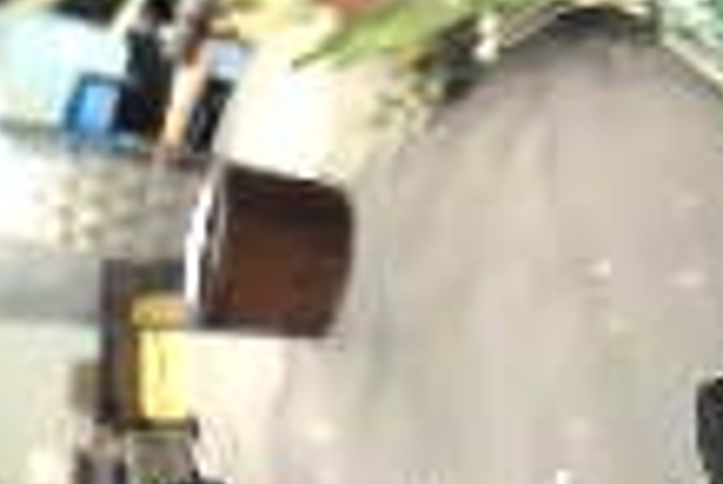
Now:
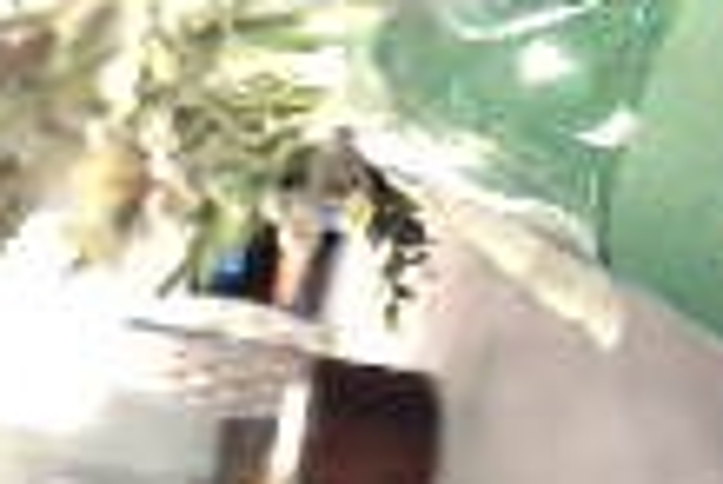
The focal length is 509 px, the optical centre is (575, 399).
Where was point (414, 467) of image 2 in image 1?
[326, 265]
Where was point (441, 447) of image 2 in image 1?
[352, 248]
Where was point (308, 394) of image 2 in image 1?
[220, 198]
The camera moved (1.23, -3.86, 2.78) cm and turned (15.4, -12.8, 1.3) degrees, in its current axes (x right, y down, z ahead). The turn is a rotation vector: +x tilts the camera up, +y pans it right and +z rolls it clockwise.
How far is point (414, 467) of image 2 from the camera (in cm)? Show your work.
Same point in image 1: (326, 265)
Lens distortion: too large to triangulate
Estimated depth ~ 32.0 cm
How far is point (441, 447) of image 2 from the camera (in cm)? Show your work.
Same point in image 1: (352, 248)
Lens distortion: too large to triangulate
Estimated depth ~ 32.9 cm
